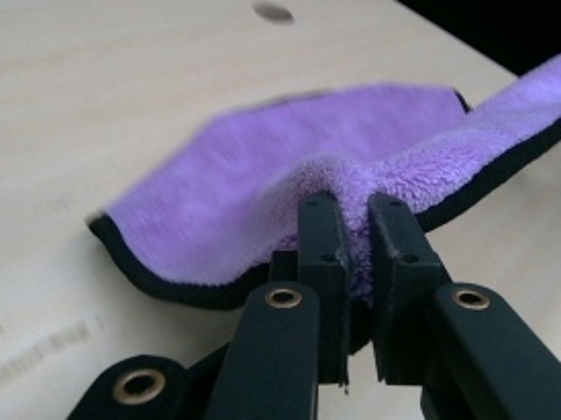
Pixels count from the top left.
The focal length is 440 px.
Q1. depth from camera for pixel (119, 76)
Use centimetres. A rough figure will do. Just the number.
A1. 39

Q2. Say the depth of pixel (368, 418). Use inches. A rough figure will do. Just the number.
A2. 9

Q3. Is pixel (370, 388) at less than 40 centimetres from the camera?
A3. Yes

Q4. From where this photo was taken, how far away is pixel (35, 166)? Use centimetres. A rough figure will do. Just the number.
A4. 30

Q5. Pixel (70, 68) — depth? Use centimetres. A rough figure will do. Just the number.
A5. 38

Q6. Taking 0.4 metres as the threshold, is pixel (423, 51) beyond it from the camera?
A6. Yes

